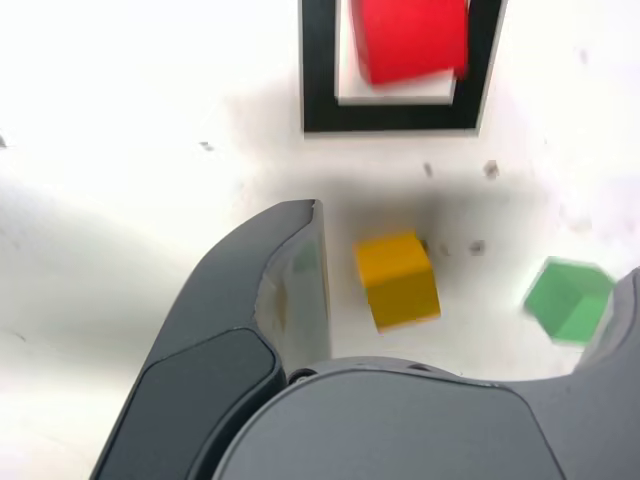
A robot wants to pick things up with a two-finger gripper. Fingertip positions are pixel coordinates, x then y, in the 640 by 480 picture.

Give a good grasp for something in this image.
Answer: [[345, 282], [440, 257]]

